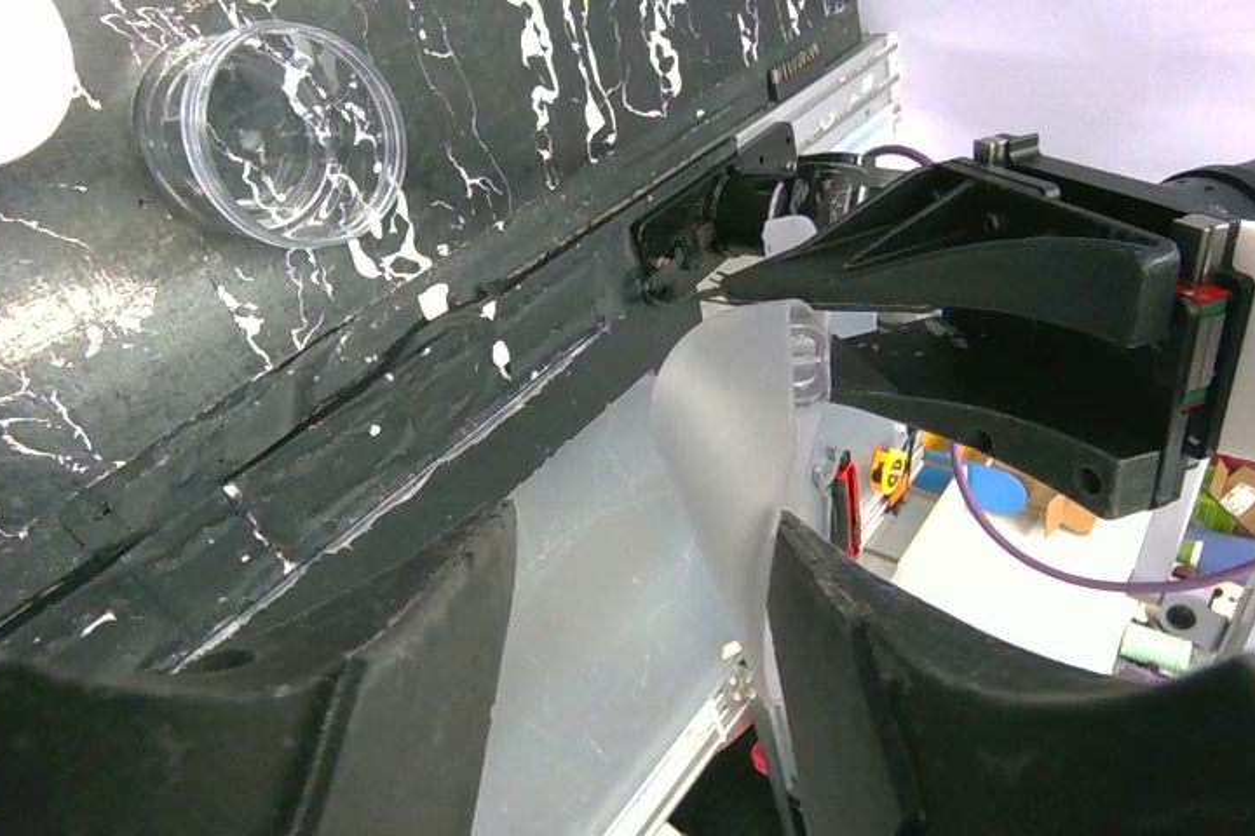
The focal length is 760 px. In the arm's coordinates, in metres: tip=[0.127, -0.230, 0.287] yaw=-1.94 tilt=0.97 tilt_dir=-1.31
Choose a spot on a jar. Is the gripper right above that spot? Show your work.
Jar: at (271, 129)
Spot straight below the gripper: (150, 314)
Gap right in the image ≈ 0.063 m
Gap up in the image ≈ 0.073 m
Image right, in the arm's axes = (cos(yaw), sin(yaw)) = (cos(-1.94), sin(-1.94)) = (-0.361, -0.933)
Image up, in the arm's axes = (-sin(yaw), cos(yaw)) = (0.933, -0.361)
Move = gap right × image right + gap up × image up = 0.063 × (-0.361, -0.933) + 0.073 × (0.933, -0.361) = (0.045, -0.085) m
Target = tip + move = (0.127, -0.230) + (0.045, -0.085) = (0.172, -0.315) m
Length of the move = √(0.045² + (-0.085)²) = 0.096 m
Lined up (within 0.02 m)? 0.096 ≥ 0.02, so no
